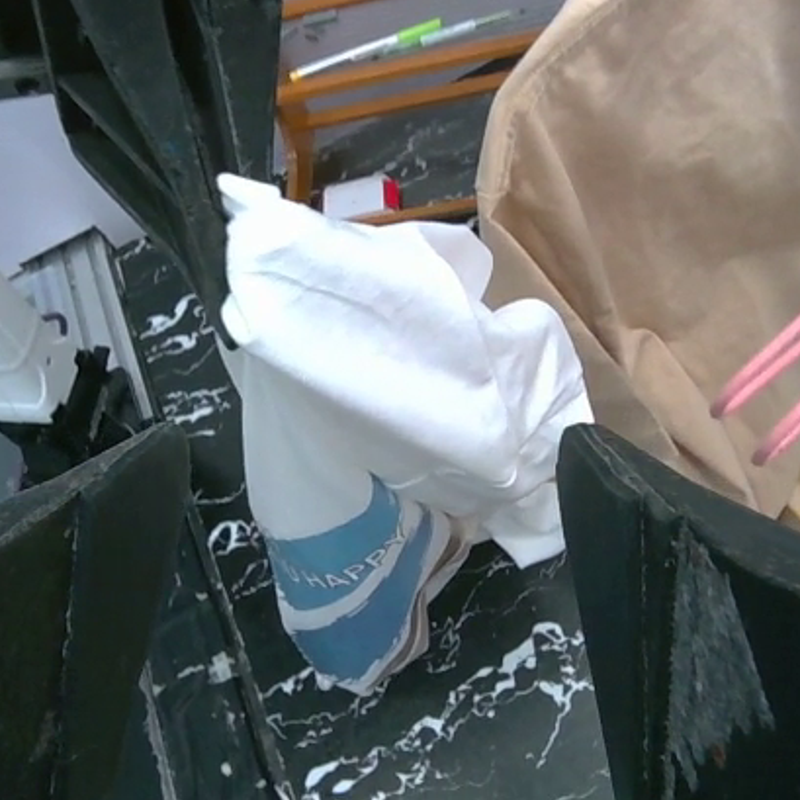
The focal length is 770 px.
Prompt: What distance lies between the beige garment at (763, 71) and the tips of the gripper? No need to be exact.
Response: My estimate: 33 centimeters.

